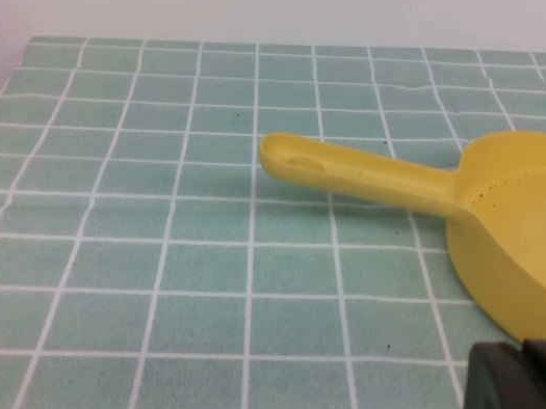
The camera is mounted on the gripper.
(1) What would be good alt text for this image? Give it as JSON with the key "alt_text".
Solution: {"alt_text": "A yellow scoop-shaped object with a handle on a green surface marked with a white grid"}
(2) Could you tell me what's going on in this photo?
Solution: A yellow scoop-like object with a long handle rests on a green surface with white grid lines, and a dark gripper part shows in the bottom right corner.
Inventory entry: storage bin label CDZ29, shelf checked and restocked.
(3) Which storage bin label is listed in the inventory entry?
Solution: The storage bin label is CDZ29.
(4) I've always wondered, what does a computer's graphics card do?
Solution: A graphics card processes and produces the images shown on a computer's screen.
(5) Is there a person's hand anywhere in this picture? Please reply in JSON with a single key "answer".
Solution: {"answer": "no"}
(6) So how far away from us is point column 425, row 63 in this picture?
Solution: 59.9 cm
(7) Not the pixel distance, the real one: how far is point column 535, row 364 from the dustpan at column 537, row 241?
Solution: 31.1 cm
(8) What's the camera depth reading for the dustpan at column 537, row 241?
Solution: 38.6 cm
